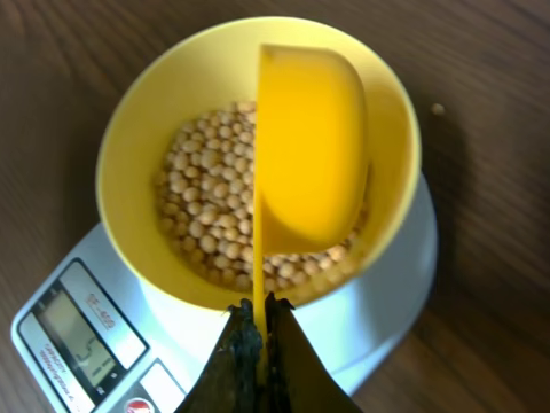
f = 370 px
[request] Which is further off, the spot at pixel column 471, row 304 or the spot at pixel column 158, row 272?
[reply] It's the spot at pixel column 471, row 304.
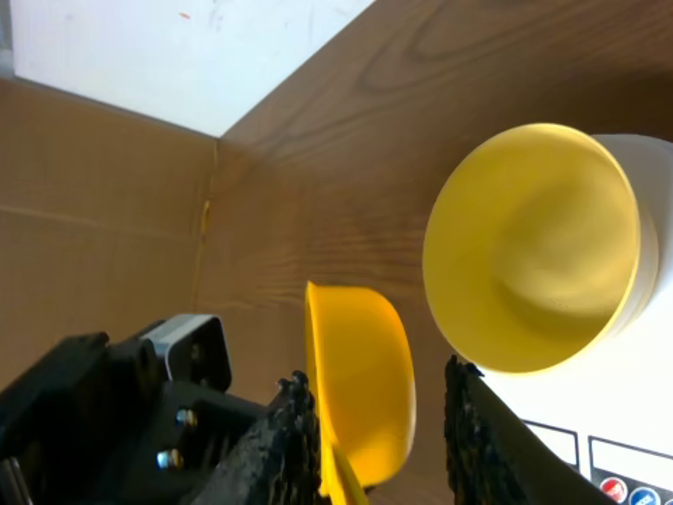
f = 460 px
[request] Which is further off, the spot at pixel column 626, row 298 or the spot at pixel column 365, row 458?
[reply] It's the spot at pixel column 626, row 298.
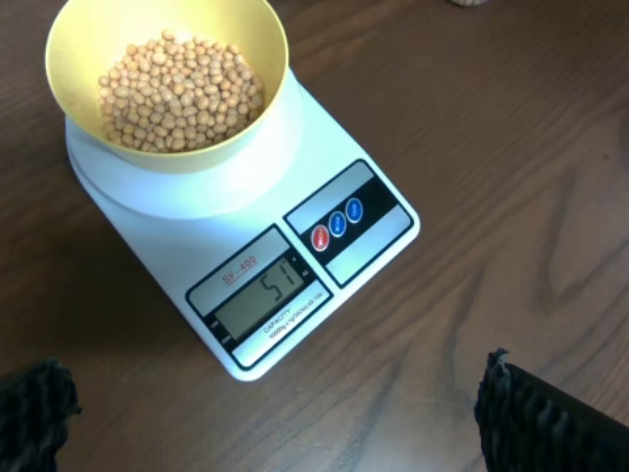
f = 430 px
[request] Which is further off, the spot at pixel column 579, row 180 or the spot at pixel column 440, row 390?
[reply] It's the spot at pixel column 579, row 180.
